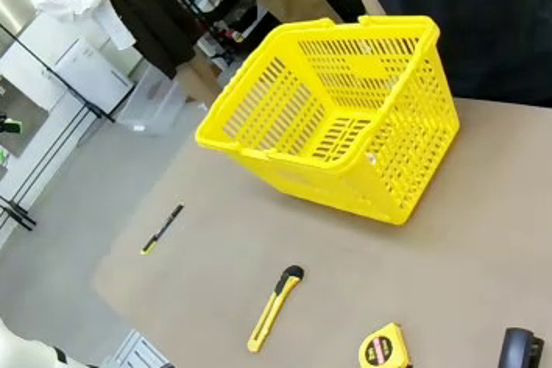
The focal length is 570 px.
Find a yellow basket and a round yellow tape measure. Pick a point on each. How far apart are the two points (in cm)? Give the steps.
Yellow basket: pixel (339, 113), depth ≈ 99.6 cm
Round yellow tape measure: pixel (384, 357), depth ≈ 66.1 cm
Gap in the image plane ≈ 35.6 cm
Depth gap = 99.6 - 66.1 = 33.5 cm
Straight-line distance = √(gap in the image plane² + depth gap²) = √(35.6² + 33.5²) = 48.9 cm
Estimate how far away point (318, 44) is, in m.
0.891
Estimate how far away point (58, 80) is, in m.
4.269
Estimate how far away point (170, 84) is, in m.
3.705
